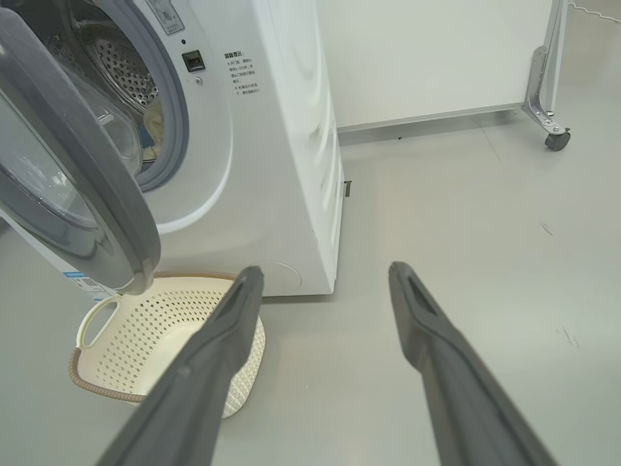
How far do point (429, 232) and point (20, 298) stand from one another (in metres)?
1.15

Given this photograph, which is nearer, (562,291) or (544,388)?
(544,388)

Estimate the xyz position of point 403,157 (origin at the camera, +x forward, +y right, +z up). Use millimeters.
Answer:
(1008, 296, 242)

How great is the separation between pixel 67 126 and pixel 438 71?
0.99 m

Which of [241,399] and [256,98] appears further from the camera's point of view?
[241,399]

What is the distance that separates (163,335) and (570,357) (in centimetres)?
74.6

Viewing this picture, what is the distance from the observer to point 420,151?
1.01 metres

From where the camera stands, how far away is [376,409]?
0.49m

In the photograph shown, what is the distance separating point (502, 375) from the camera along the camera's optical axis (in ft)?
1.58

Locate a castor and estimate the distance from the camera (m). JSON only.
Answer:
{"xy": [557, 140], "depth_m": 0.855}

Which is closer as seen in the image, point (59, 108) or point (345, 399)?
point (59, 108)

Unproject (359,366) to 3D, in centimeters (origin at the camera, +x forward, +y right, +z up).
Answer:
(54.6, 8.5, -22.8)

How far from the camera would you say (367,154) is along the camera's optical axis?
1.06 meters

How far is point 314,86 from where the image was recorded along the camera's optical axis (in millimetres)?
571

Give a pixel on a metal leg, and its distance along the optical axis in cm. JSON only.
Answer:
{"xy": [539, 83], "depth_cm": 92.5}

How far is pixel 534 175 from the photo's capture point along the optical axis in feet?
2.67

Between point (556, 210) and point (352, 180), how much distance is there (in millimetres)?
527

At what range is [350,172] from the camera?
3.299 feet

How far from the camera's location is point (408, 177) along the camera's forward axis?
3.023 feet
